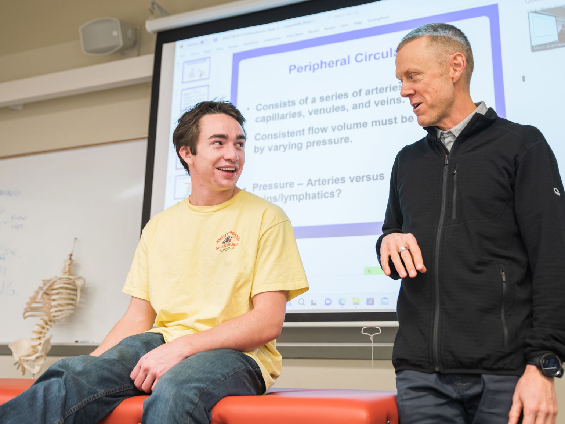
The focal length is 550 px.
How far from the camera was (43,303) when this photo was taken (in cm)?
283

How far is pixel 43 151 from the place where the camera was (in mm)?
3374

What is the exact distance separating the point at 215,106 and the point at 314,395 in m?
0.96

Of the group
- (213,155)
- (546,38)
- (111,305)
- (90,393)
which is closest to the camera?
(90,393)

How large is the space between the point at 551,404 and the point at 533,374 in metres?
0.06

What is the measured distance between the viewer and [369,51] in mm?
2518

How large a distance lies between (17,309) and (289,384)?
172 centimetres

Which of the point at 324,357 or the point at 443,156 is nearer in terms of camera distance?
the point at 443,156

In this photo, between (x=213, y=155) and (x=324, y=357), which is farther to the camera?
(x=324, y=357)

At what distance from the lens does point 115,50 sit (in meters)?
3.26

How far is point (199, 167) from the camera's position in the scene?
1.67m

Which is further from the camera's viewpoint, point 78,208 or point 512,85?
point 78,208

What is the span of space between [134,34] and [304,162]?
59.2 inches

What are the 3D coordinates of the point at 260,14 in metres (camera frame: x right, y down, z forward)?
(-0.11, -1.02, 2.80)

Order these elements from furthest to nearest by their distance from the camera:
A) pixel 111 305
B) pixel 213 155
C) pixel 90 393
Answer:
pixel 111 305, pixel 213 155, pixel 90 393

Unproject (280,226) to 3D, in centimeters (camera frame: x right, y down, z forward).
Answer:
(-1, 4, 152)

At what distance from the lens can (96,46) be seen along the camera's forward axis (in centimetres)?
321

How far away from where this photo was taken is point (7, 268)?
128 inches

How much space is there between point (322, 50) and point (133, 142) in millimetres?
1245

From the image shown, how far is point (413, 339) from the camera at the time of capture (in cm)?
120

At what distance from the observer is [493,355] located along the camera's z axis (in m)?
1.09

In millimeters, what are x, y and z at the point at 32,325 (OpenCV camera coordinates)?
(-1409, 640, 3072)

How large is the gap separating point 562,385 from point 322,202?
1.17m
